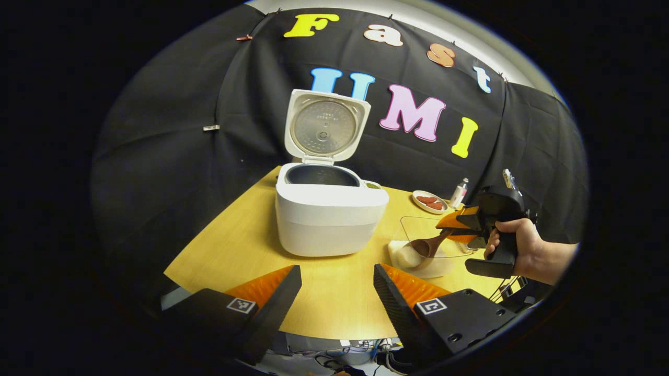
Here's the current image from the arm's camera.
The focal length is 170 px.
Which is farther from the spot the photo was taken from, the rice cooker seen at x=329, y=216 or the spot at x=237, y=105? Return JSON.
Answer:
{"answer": "spot at x=237, y=105"}
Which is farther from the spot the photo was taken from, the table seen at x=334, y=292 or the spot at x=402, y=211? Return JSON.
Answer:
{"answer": "spot at x=402, y=211"}
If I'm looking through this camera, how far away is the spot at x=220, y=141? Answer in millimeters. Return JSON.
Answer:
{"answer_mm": 758}
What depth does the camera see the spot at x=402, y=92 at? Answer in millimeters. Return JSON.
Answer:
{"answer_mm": 714}
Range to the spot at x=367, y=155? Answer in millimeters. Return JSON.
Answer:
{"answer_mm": 895}
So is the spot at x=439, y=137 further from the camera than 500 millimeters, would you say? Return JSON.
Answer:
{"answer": true}
